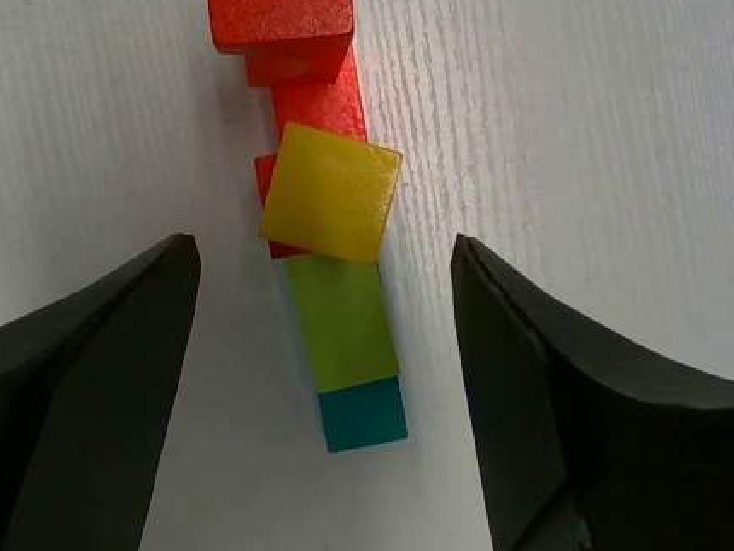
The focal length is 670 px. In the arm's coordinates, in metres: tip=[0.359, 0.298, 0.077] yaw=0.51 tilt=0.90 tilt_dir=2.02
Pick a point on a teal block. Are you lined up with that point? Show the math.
Teal block: at (364, 415)
Where the gripper would land if it went straight down: (323, 253)
Gap right in the picture ~ 0.015 m
Gap up in the picture ~ -0.054 m
Picture right, in the arm's axes = (cos(yaw), sin(yaw)) = (cos(0.51), sin(0.51)) = (0.873, 0.488)
Picture up, in the arm's axes = (-sin(yaw), cos(yaw)) = (-0.488, 0.873)
Move = gap right * picture right + gap up * picture up = 0.015 * (0.873, 0.488) + (-0.054) * (-0.488, 0.873) = (0.039, -0.040) m
Goal = tip + move = (0.359, 0.298) + (0.039, -0.040) = (0.398, 0.258) m
Length of the move = sqrt(0.039**2 + (-0.040)**2) = 0.056 m
Lined up (within 0.02 m)? 0.056 >= 0.02, so no
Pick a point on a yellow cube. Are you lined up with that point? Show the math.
Yellow cube: at (330, 193)
Where the gripper would land if it went straight down: (323, 253)
Gap right in the picture ~ 0.001 m
Gap up in the picture ~ 0.013 m
Picture right, in the arm's axes = (cos(yaw), sin(yaw)) = (cos(0.51), sin(0.51)) = (0.873, 0.488)
Picture up, in the arm's axes = (-sin(yaw), cos(yaw)) = (-0.488, 0.873)
Move = gap right * picture right + gap up * picture up = 0.001 * (0.873, 0.488) + 0.013 * (-0.488, 0.873) = (-0.005, 0.012) m
Goal = tip + move = (0.359, 0.298) + (-0.005, 0.012) = (0.354, 0.310) m
Length of the move = sqrt((-0.005)**2 + 0.012**2) = 0.013 m
Lined up (within 0.02 m)? 0.013 < 0.02, so yes
